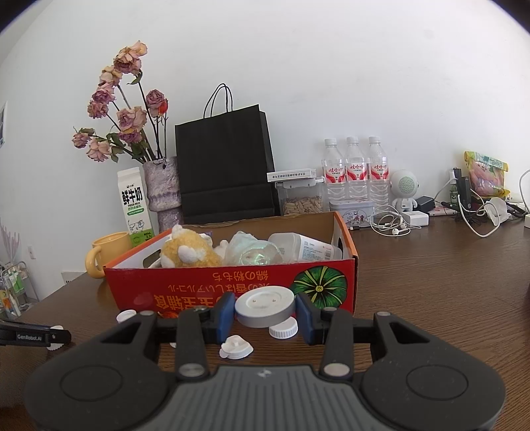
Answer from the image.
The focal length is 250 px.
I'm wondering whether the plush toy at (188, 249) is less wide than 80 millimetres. Yes.
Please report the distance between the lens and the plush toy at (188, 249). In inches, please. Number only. 10.2
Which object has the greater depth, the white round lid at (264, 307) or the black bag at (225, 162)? black bag
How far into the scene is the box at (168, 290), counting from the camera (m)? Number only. 0.271
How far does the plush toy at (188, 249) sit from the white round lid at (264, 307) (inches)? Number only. 6.3
